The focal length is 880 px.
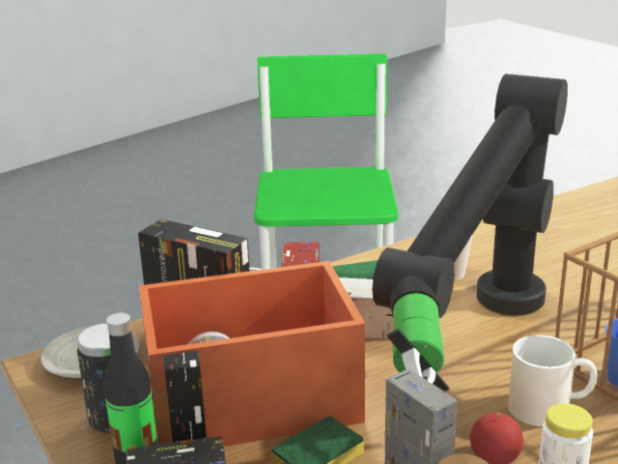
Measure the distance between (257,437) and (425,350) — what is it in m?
0.275

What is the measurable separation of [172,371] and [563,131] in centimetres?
397.4

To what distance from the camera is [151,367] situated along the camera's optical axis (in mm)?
1182

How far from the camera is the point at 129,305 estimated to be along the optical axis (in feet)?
10.252

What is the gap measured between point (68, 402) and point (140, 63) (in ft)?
11.890

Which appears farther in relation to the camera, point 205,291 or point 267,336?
point 205,291

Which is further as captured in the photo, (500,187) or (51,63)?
(51,63)

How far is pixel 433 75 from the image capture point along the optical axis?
19.019 ft

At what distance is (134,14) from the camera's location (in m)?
4.643

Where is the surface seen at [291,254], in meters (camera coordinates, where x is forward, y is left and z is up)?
(1.651, 0.033, -0.042)

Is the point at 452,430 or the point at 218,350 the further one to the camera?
the point at 218,350

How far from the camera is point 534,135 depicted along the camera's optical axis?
1.470 metres

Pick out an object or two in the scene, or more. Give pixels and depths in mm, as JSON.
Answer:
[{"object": "jar", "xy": [566, 435], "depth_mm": 1123}, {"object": "sponge", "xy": [320, 445], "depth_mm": 1218}]

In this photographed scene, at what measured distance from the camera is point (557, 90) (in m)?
1.448

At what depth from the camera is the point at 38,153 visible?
14.671 feet

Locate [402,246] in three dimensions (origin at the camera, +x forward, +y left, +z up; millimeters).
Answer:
(1840, -194, -29)

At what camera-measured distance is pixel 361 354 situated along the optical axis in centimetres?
125.4

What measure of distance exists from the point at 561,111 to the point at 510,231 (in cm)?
22.0
